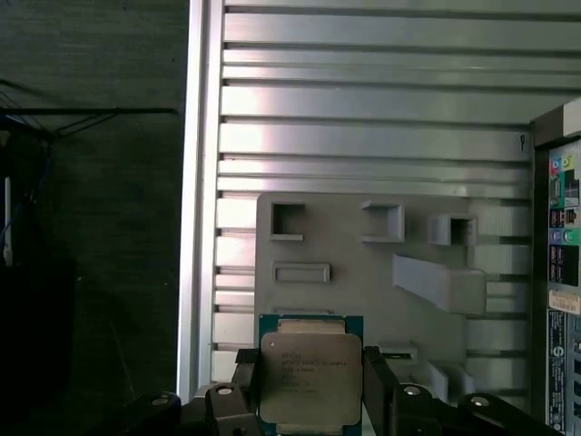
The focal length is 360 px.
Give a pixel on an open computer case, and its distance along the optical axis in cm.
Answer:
[562,273], 33.7 cm

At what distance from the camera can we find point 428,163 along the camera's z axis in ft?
1.243

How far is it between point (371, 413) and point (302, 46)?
363 millimetres

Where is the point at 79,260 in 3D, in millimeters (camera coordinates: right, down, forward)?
(-724, 133, 1236)

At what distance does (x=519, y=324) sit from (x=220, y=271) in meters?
0.319

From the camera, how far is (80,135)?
1257 mm

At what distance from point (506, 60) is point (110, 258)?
4.064 ft

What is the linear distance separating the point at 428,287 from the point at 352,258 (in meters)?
0.116

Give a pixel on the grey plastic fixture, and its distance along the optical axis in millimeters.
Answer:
[364, 273], 369 millimeters

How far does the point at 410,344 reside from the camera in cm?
36.3

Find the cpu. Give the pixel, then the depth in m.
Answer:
[311, 380], 0.150 m

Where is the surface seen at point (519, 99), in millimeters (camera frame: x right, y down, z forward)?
(245, -130, 378)

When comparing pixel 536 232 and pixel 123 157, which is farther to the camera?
pixel 123 157

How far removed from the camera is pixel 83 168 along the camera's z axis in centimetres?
125.2

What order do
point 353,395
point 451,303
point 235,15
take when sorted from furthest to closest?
point 235,15
point 451,303
point 353,395

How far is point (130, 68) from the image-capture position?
1.260 meters

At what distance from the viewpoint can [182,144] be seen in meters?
1.243

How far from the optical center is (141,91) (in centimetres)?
125.6

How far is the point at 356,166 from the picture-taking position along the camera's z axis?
380 millimetres

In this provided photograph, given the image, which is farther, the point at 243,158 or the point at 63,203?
the point at 63,203
